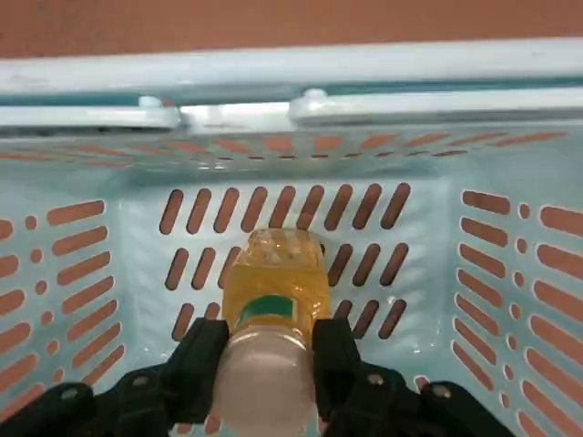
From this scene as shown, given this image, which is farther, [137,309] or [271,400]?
[137,309]

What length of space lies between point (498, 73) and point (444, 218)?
0.20m

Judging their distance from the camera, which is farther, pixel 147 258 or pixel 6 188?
pixel 147 258

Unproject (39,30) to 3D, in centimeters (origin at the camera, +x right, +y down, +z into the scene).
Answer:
(-18.6, -14.1, 25.6)

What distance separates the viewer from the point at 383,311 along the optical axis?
290 millimetres

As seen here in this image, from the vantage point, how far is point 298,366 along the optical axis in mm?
114

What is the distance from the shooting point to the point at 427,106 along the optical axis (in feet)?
0.30

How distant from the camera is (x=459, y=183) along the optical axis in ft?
0.83

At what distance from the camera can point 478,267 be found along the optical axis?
0.23 meters

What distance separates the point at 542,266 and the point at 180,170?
0.790 feet

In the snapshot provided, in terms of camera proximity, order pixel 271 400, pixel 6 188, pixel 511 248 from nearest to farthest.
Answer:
pixel 271 400 → pixel 6 188 → pixel 511 248

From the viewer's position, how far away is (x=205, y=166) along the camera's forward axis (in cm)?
26.1

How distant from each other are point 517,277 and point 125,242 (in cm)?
27.3

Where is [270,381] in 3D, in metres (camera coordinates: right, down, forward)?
(-0.008, 0.052, 0.114)

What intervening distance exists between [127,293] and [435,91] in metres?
0.28

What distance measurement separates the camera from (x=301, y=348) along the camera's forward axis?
119 millimetres

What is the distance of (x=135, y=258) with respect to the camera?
0.28m

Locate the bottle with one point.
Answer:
[275,273]
